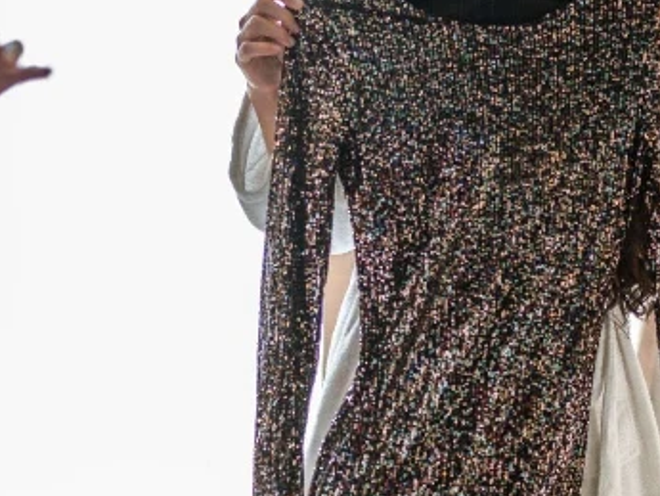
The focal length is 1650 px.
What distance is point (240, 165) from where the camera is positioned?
2151 mm

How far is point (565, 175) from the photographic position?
204cm

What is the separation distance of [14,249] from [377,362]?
1731 millimetres

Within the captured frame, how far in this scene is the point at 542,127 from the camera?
206 cm

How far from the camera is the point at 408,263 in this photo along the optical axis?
204 centimetres

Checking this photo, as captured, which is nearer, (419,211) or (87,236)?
(419,211)

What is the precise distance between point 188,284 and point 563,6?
178 cm

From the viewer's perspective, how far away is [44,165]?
11.9 feet

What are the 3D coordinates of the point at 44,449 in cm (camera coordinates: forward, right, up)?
(364, -62, -44)

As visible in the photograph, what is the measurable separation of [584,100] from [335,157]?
32 cm

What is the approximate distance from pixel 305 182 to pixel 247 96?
170mm

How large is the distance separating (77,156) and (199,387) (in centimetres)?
59

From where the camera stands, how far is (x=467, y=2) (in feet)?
6.88

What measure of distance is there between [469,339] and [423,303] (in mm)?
72

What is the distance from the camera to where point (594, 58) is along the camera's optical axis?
2075mm

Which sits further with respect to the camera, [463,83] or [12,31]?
[12,31]

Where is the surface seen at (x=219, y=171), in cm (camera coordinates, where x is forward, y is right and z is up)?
(372, -25, 17)

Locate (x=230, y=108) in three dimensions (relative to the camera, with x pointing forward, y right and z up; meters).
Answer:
(3.70, -0.22, 0.31)

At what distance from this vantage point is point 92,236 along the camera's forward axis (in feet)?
12.0

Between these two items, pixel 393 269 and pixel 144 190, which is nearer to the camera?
pixel 393 269

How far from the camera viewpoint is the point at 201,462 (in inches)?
148
